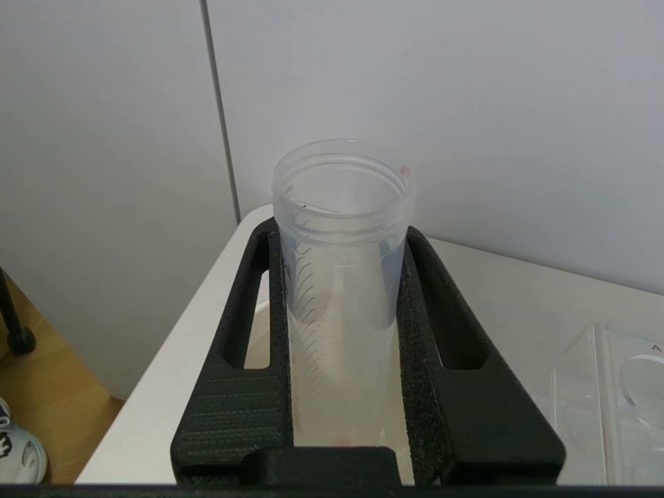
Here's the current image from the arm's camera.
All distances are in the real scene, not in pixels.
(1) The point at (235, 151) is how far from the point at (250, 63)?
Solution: 2.8 inches
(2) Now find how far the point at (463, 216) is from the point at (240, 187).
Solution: 6.5 inches
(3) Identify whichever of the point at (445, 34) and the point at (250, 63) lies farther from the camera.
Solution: The point at (250, 63)
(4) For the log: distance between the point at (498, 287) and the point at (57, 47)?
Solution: 13.3 inches
